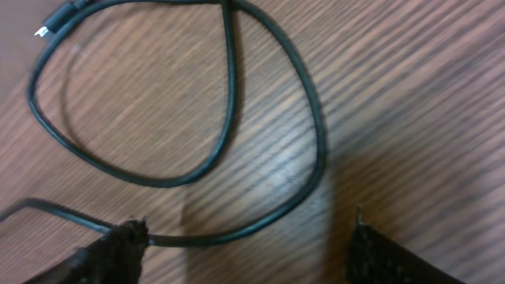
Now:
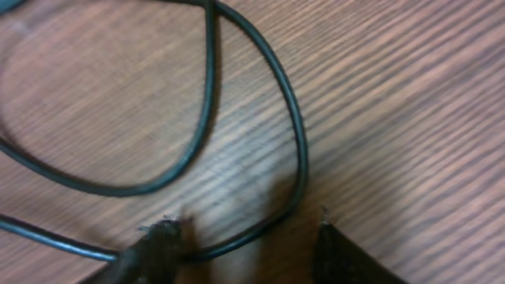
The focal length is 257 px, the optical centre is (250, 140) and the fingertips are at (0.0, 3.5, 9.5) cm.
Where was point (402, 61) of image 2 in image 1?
[432, 28]
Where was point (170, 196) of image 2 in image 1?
[208, 185]
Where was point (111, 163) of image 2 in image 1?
[158, 159]
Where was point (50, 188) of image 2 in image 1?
[115, 183]
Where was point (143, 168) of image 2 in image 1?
[183, 161]
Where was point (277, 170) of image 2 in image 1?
[303, 154]
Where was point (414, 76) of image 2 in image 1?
[448, 42]
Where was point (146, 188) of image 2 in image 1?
[186, 179]
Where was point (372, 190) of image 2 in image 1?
[401, 168]
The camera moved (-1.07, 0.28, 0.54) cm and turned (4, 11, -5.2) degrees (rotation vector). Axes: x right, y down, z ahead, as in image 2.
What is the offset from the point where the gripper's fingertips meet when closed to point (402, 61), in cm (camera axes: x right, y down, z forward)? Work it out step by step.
Match in image 1: (432, 28)
Lens distortion: small
Without the rotation = (432, 28) rotated by (-4, -11, 5.2) degrees = (370, 72)
Shift in x = 370 - 402 = -32 px
Pixels from centre = 370 - 250 = 120 px
Depth = (focal length * move right - pixels from centre * move ahead) / shift = (257 * (-1.07) - 120 * 0.54) / (-32) = (-274.99 - 64.8) / (-32) = -339.79 / (-32) = 10.6 cm
Right of the camera = (x - centre x) * depth / focal length = (402 - 250) * 10.6 / 257 = 6.3 cm
Down from the camera = (y - centre y) * depth / focal length = (61 - 140) * 10.6 / 257 = -3.3 cm
Offset = (right, down, depth) - fingertips = (6.3, -3.3, 10.6) - (0.0, 3.5, 9.5) = (6.3, -6.8, 1.1) cm
Between the fingers? no
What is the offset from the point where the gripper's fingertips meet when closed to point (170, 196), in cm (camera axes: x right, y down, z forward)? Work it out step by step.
Match in image 1: (208, 185)
Lens distortion: small
Without the rotation = (208, 185) rotated by (-4, -11, 5.2) degrees = (149, 200)
Shift in x = 149 - 170 = -21 px
Pixels from centre = 149 - 250 = -101 px
Depth = (focal length * move right - pixels from centre * move ahead) / shift = (257 * (-1.07) - (-101) * 0.54) / (-21) = (-274.99 - (-54.54)) / (-21) = -220.45 / (-21) = 10.5 cm
Right of the camera = (x - centre x) * depth / focal length = (170 - 250) * 10.5 / 257 = -3.3 cm
Down from the camera = (y - centre y) * depth / focal length = (196 - 140) * 10.5 / 257 = 2.3 cm
Offset = (right, down, depth) - fingertips = (-3.3, 2.3, 10.5) - (0.0, 3.5, 9.5) = (-3.3, -1.2, 1.0) cm
Between the fingers? maybe
